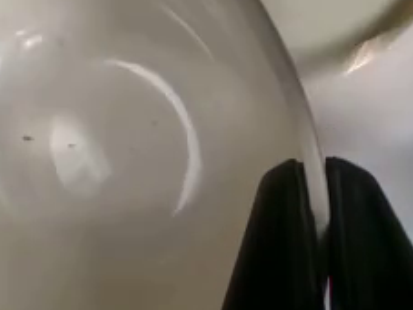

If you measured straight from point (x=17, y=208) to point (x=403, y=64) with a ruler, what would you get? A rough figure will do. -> About 167 mm.
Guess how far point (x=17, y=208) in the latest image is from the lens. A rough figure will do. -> About 203 mm.
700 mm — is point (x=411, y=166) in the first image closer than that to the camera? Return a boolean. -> True
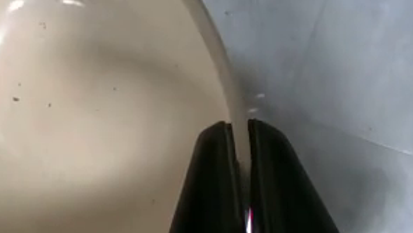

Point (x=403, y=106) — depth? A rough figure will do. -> About 610 mm.
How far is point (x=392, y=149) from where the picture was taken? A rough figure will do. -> About 629 mm.
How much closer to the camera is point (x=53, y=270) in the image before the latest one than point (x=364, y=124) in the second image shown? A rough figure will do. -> 432 mm.
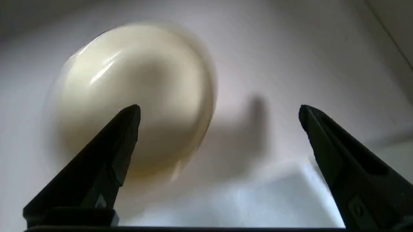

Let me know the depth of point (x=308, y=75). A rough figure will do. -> About 192 mm.
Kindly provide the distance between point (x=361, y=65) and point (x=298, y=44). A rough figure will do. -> About 56 mm.
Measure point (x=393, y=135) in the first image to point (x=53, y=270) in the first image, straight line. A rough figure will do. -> About 146 mm.
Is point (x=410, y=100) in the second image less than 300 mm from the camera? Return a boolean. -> False
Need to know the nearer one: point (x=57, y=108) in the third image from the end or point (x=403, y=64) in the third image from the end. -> Point (x=57, y=108) in the third image from the end.
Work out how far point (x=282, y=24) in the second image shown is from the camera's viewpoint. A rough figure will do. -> About 626 mm.
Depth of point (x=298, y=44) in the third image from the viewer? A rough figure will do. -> About 203 mm.
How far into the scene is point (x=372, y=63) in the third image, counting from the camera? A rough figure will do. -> About 180 mm.
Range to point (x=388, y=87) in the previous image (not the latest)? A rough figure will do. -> About 608 mm.
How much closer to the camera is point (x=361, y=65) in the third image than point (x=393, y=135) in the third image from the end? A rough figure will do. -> 65 mm.
